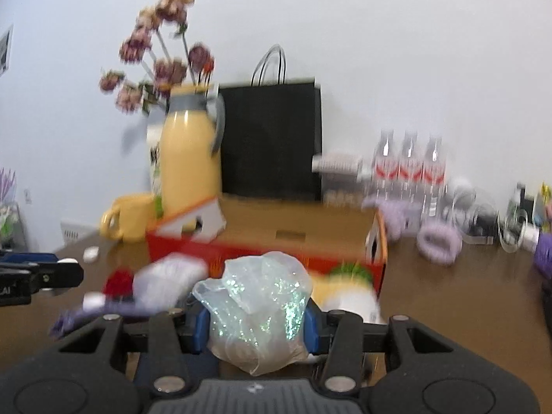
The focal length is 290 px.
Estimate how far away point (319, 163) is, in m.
0.588
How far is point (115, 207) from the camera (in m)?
0.537
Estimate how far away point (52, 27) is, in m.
0.900
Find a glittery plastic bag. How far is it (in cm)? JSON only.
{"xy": [260, 300], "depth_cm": 11.8}
